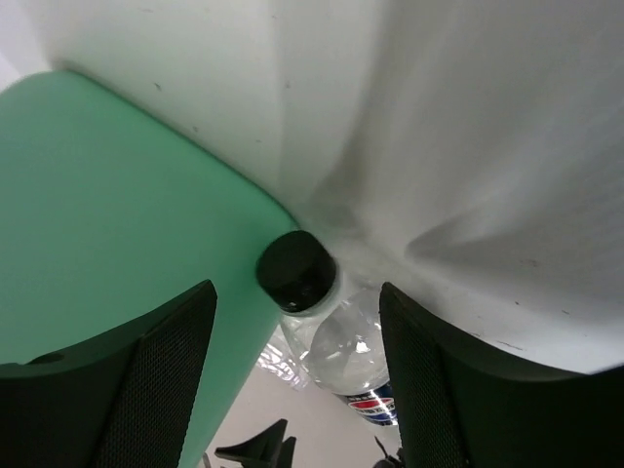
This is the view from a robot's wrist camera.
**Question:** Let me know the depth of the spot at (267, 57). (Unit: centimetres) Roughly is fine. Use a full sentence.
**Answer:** From the lens, the spot at (267, 57) is about 10 cm away.

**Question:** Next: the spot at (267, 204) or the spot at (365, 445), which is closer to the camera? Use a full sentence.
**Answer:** The nearer to the camera, of the spot at (267, 204) and the spot at (365, 445), is the spot at (267, 204).

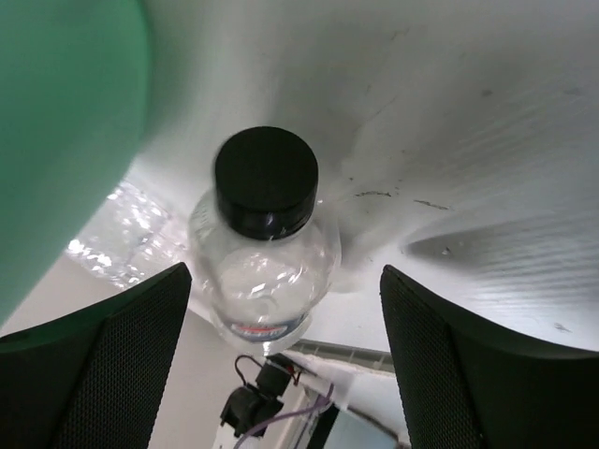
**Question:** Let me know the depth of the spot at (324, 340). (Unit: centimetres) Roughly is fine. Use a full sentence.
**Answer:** From the lens, the spot at (324, 340) is about 40 cm away.

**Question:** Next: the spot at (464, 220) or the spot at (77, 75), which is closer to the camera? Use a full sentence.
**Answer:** The nearer to the camera, of the spot at (464, 220) and the spot at (77, 75), is the spot at (77, 75).

